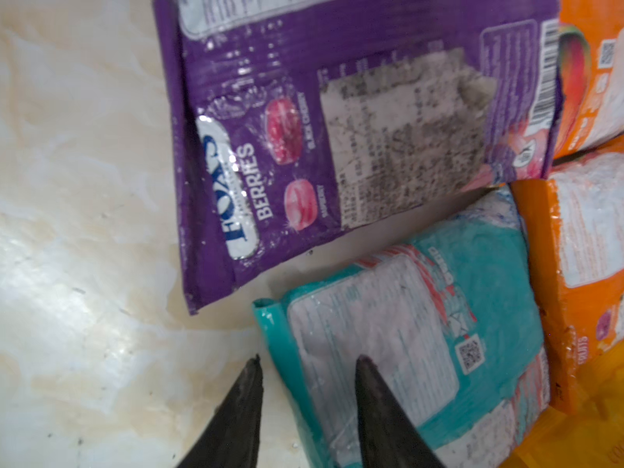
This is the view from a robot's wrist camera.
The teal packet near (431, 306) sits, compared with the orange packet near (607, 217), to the left in the photo.
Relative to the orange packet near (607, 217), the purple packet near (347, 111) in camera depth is closer.
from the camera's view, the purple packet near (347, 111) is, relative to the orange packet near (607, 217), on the left.
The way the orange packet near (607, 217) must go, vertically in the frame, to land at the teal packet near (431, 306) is down.
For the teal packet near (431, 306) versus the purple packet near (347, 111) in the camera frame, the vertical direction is down.
